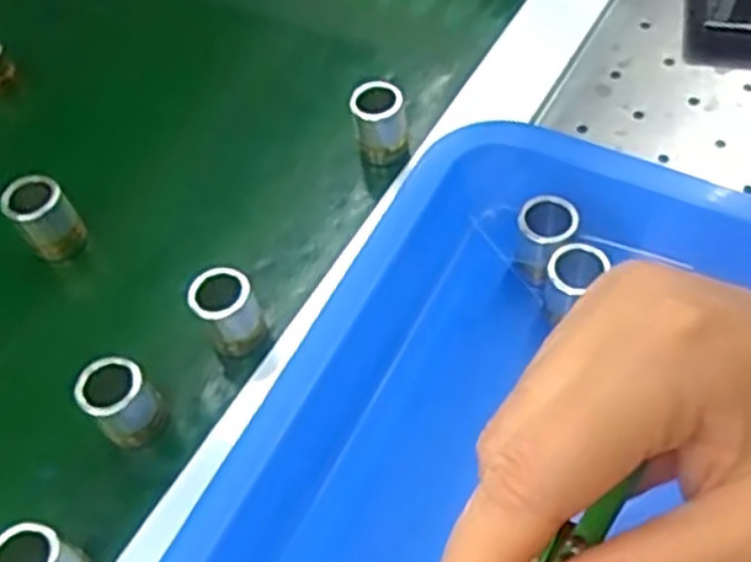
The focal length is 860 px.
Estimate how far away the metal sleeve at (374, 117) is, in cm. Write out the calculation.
Edge pixels: (370, 80), (391, 164)
Physical span: about 3.9 cm
Span in pixels = sqrt((391 - 370)^2 + (164 - 80)^2) = 87 px
Distance from the camera = focal length * physical span / span in pixels = 860 * 3.9 / 87 = 38.6 cm
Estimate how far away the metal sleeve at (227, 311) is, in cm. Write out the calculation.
Edge pixels: (203, 271), (256, 346)
Physical span: about 3.6 cm
Span in pixels = sqrt((256 - 203)^2 + (346 - 271)^2) = 92 px
Distance from the camera = focal length * physical span / span in pixels = 860 * 3.6 / 92 = 33.7 cm
